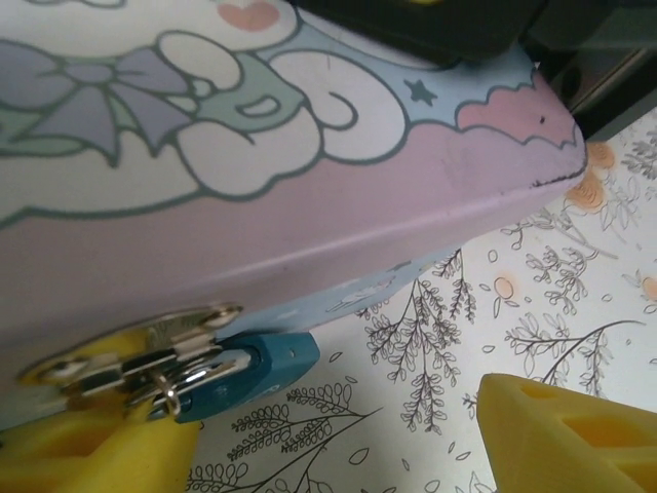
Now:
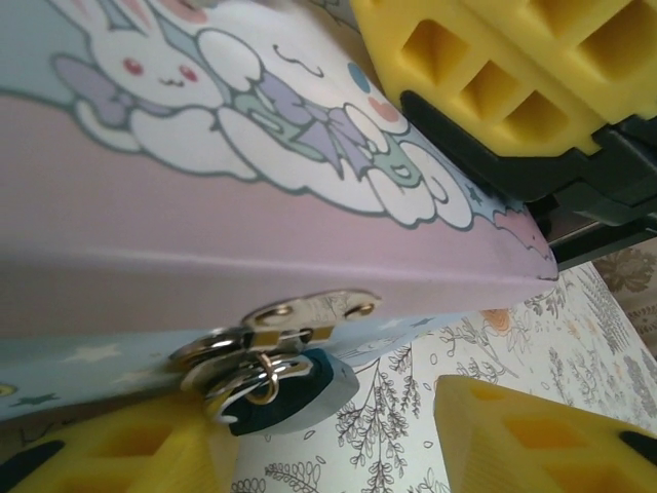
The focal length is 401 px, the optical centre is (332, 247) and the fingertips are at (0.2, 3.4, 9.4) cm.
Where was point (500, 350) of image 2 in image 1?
[590, 231]
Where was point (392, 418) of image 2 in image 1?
[439, 327]
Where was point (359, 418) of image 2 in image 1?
[396, 333]
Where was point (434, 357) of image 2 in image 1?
[493, 254]
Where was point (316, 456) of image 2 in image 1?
[346, 376]
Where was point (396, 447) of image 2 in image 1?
[446, 356]
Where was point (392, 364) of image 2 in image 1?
[436, 269]
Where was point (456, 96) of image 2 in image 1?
out of view
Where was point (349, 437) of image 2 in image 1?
[385, 353]
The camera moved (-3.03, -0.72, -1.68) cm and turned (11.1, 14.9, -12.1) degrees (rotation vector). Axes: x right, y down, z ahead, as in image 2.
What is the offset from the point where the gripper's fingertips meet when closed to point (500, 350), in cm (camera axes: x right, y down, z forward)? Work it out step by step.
In image 1: (590, 231)
Lens distortion: small
Corrected for the turn = (590, 231) rotated by (-11.1, -14.9, 12.1) degrees = (456, 346)
Shift in x = 456 - 500 = -44 px
Pixels from centre = 456 - 332 = 124 px
Depth = (focal length * move right - pixels from centre * move ahead) / shift = (401 * (-3.03) - 124 * (-1.68)) / (-44) = (-1215.03 - (-208.32)) / (-44) = -1006.71 / (-44) = 22.9 cm
Right of the camera = (x - centre x) * depth / focal length = (500 - 332) * 22.9 / 401 = 9.6 cm
Down from the camera = (y - centre y) * depth / focal length = (350 - 247) * 22.9 / 401 = 5.9 cm
Offset = (right, down, depth) - fingertips = (9.6, 5.9, 22.9) - (0.2, 3.4, 9.4) = (9.4, 2.5, 13.5) cm
Between the fingers? no
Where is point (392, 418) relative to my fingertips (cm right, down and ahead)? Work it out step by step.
In image 1: (439, 327)
Lens distortion: small
Corrected for the turn = (439, 327) rotated by (-11.1, -14.9, 12.1) degrees = (308, 419)
Shift in x = 308 - 392 = -84 px
Pixels from centre = 308 - 332 = -24 px
Depth = (focal length * move right - pixels from centre * move ahead) / shift = (401 * (-3.03) - (-24) * (-1.68)) / (-84) = (-1215.03 - 40.32) / (-84) = -1255.35 / (-84) = 14.9 cm
Right of the camera = (x - centre x) * depth / focal length = (392 - 332) * 14.9 / 401 = 2.2 cm
Down from the camera = (y - centre y) * depth / focal length = (418 - 247) * 14.9 / 401 = 6.4 cm
Offset = (right, down, depth) - fingertips = (2.2, 6.4, 14.9) - (0.2, 3.4, 9.4) = (2.0, 3.0, 5.5) cm
Between the fingers? no
